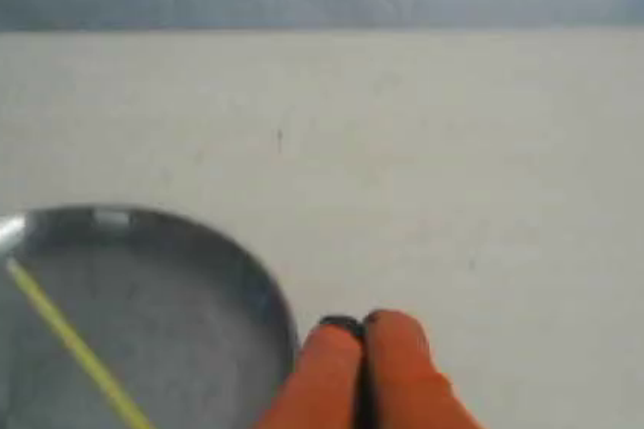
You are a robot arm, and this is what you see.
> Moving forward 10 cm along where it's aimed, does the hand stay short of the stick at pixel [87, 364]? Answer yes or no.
Yes
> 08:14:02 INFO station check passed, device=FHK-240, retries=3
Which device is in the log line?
FHK-240
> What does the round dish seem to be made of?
It seems to be made of shiny grey metal.
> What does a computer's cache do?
It keeps often-used data close at hand so it can be reached faster.
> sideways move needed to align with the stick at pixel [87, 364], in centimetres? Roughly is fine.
13 cm to the left
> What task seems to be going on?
The gripper seems to be picking up or placing a thin yellow item at a round dish.
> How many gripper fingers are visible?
Two fingers
